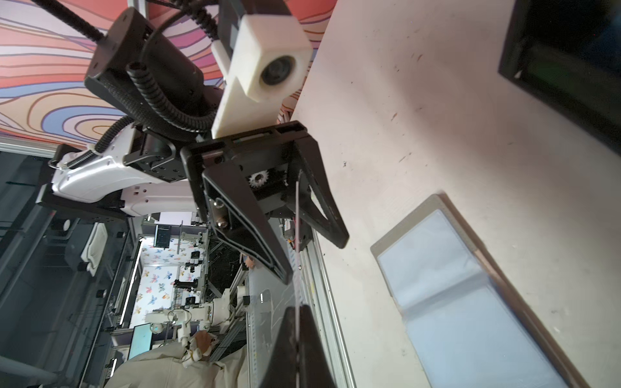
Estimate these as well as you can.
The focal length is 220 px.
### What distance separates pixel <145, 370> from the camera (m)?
0.764 m

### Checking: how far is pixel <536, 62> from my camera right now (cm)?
13.0 cm

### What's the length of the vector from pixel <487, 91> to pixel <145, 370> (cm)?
113.0 cm

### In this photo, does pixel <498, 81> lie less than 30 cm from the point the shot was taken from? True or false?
true

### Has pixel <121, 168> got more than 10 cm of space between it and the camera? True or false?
true

